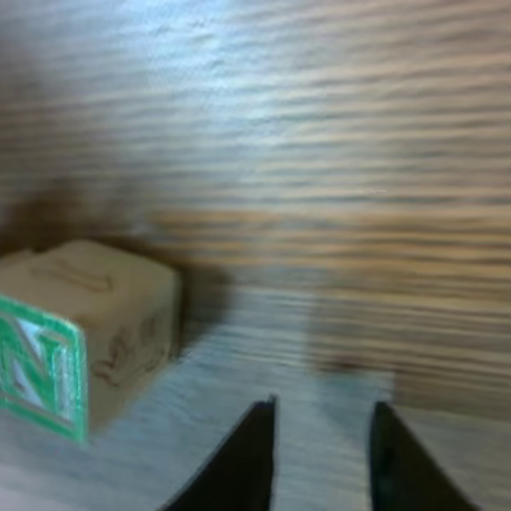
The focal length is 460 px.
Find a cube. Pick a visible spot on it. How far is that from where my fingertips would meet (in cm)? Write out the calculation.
Where the fingertips would meet: pixel (321, 423), depth: about 9.5 cm
Cube: pixel (73, 312), depth: about 8.2 cm
Forward = object depth - fingertip depth = 8.2 - 9.5 = -1.3 cm
Right of the fingertips: about -4.5 cm
Down from the fingertips: about -2.4 cm
Straight-line distance = sqrt(forward^2 + right^2 + down^2) = sqrt((-1.3)^2 + (-4.5)^2 + (-2.4)^2) = 5.3 cm
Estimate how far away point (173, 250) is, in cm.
10.6
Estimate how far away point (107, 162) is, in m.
0.104
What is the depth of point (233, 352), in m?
0.110
